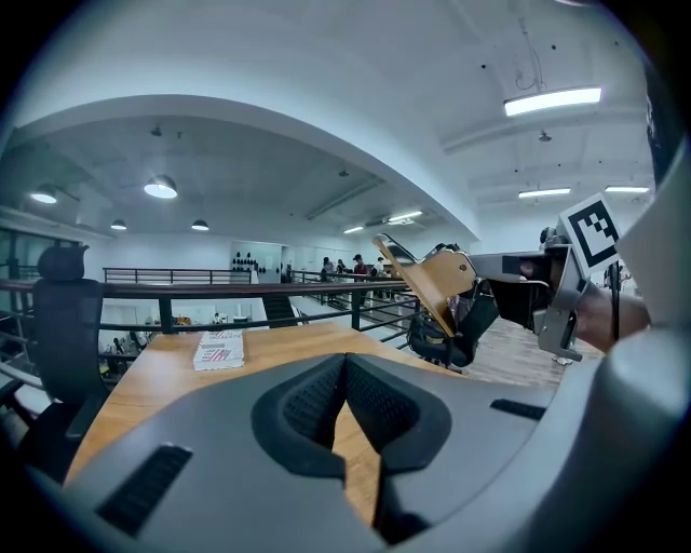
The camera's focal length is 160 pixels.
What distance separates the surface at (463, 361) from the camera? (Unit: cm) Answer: 130.6 cm
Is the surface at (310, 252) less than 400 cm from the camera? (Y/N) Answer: N
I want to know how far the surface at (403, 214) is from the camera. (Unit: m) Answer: 5.713 m
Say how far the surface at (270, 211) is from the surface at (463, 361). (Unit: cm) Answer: 715.2 cm
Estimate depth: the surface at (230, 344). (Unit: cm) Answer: 54.4 cm
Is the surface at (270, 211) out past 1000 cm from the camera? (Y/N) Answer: N
